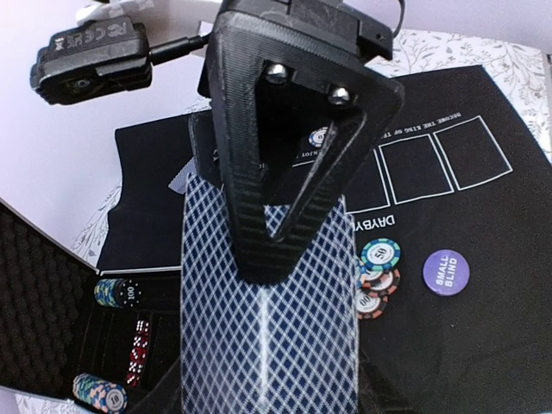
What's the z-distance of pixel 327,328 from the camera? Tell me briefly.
Estimated at 0.071 m.
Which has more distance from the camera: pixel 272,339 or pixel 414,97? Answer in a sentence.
Pixel 414,97 is deeper.
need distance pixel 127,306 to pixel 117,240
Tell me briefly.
approx 0.160 m
